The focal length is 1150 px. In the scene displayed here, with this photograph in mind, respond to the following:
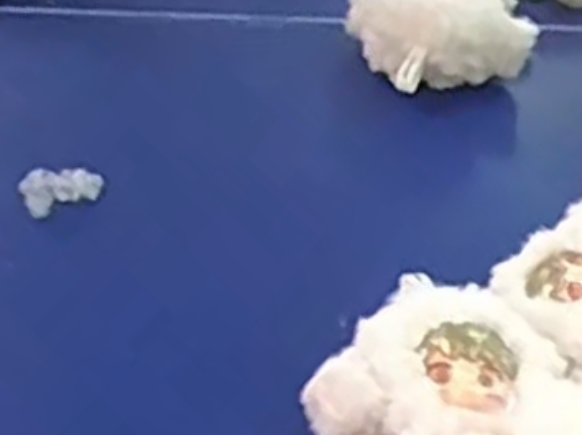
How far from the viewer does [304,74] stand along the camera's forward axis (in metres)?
0.824

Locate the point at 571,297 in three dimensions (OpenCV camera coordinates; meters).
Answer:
(0.137, 0.039, 0.564)

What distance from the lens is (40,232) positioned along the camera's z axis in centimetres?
67.4

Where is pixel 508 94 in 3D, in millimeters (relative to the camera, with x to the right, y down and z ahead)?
(151, -86, 804)

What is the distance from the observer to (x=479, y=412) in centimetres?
50.6

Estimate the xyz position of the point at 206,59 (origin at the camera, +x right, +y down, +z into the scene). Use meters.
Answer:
(-0.063, -0.116, 0.846)

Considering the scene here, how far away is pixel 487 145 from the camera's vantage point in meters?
0.766

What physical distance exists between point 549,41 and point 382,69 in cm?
15.6

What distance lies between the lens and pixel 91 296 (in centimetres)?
65.6

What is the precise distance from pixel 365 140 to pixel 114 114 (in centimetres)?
17.7

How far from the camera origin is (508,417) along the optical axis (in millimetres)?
500

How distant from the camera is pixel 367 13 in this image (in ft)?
2.636

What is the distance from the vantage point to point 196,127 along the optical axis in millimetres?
809

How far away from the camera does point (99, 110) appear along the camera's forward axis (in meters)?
0.799
